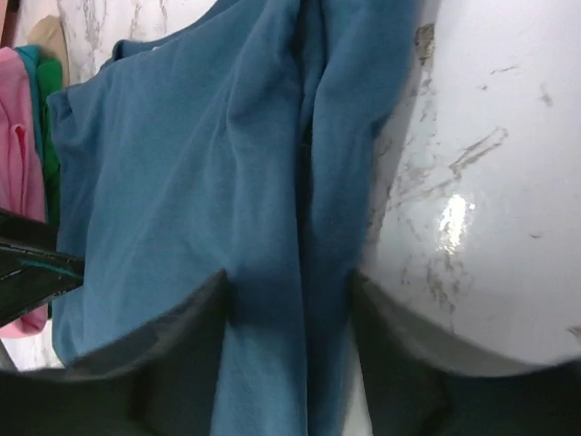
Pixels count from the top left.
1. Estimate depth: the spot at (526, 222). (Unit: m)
0.113 metres.
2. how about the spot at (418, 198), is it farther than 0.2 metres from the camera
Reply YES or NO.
NO.
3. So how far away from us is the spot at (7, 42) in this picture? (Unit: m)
0.473 metres.
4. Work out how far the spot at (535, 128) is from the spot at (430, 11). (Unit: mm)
51 millimetres.
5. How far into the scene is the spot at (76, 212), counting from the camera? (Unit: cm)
27.6 centimetres.
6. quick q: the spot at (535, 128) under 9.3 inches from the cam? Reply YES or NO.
YES.
